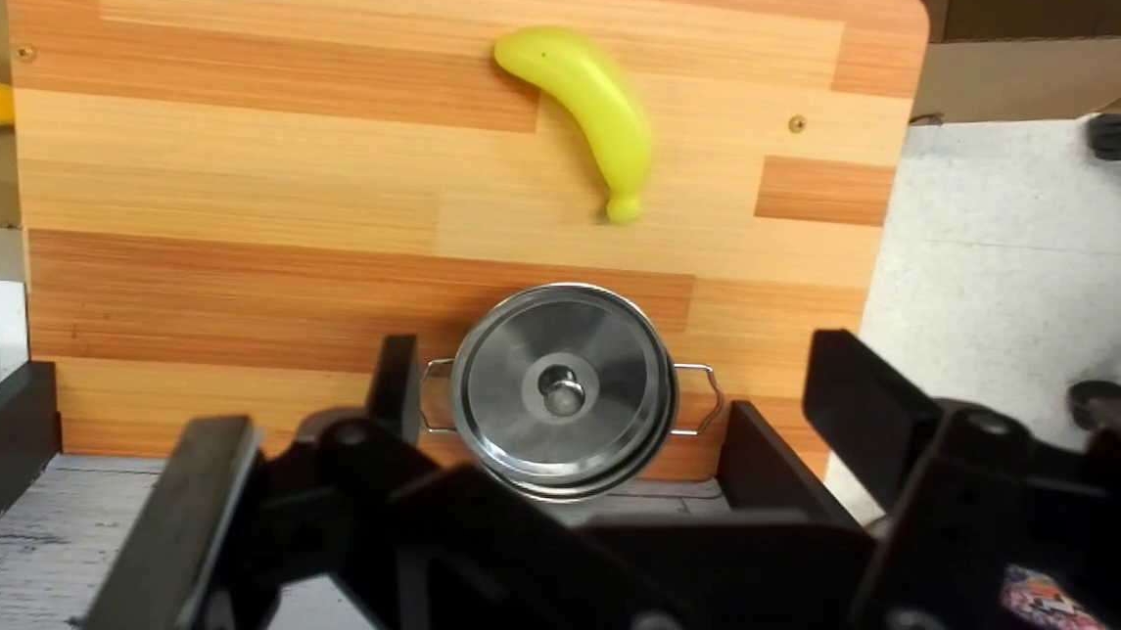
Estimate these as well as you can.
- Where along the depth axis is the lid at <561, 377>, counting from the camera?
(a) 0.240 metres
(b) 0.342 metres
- b
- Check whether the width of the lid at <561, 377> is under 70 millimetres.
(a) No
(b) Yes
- a
